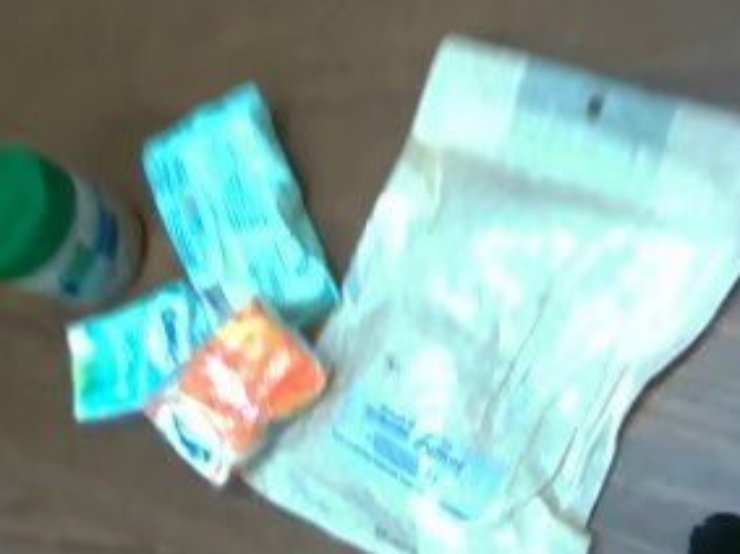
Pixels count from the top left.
> Would a finger opening of 21 mm be too small for the orange packet @ <252, 377>?
yes
> the spot where the orange packet @ <252, 377> is: what camera-relative move (left/right, up/down, forward/back) gets the smaller teal packet @ <142, 338> there? Answer in millimetres.
right by 56 mm, down by 11 mm and back by 54 mm
